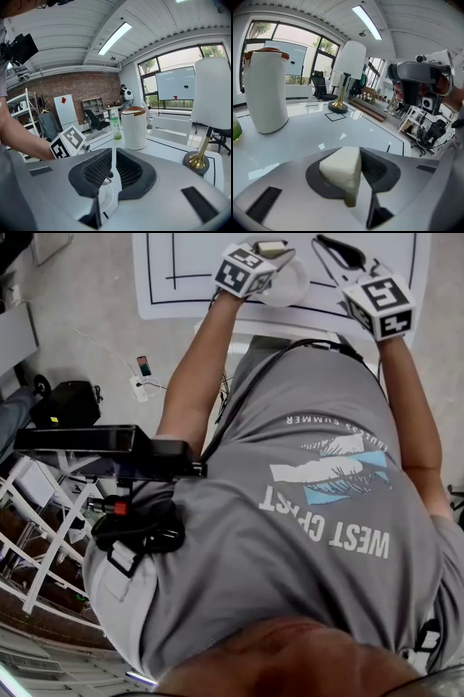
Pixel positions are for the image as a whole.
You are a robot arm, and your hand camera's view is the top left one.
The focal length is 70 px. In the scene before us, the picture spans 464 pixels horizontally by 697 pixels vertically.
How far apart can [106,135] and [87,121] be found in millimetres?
2384

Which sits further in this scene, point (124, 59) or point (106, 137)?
point (124, 59)

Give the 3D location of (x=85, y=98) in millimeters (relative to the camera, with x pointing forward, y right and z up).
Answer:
(2670, -1285, 719)

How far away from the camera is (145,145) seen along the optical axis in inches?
14.47

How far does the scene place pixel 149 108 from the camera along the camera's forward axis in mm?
2919

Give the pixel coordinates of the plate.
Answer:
(105, 201)

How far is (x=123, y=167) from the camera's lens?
0.085 metres

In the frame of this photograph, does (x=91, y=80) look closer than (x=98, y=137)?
No

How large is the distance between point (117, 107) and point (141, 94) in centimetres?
128.6

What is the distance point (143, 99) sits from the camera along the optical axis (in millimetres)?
3179

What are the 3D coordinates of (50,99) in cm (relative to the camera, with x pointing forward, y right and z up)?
(185.3, -238.0, 57.2)

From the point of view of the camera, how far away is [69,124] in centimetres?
185.9

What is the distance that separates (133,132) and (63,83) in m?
3.018

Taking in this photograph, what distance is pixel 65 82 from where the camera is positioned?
6.942 feet

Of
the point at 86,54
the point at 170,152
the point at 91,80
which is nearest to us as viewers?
the point at 170,152

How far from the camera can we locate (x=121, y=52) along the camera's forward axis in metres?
2.151

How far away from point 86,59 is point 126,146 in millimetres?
2884

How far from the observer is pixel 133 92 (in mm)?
3297
